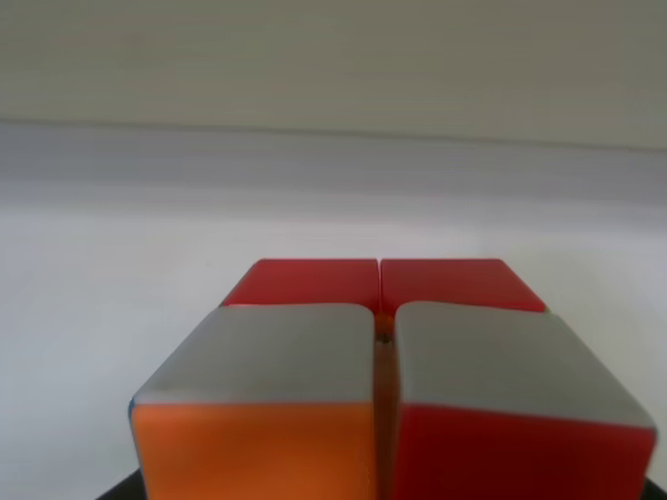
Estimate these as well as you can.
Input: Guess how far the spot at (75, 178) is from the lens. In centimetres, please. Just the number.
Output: 21.9
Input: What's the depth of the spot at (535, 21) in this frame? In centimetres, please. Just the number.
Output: 20.7
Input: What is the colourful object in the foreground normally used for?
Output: It looks like a twisty puzzle, which people turn to match up the colours on each side.
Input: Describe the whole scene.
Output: A blocky, cube-like object with grey, orange and red faces fills the lower part of the photo, close to the camera. Behind it is a plain pale surface, with a duller beige band across the top. The picture is slightly blurry.
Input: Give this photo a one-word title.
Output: Cube
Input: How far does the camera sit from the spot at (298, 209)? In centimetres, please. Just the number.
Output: 21.5
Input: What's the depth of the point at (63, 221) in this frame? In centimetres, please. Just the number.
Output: 20.1
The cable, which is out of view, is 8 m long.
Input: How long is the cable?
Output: 8 m
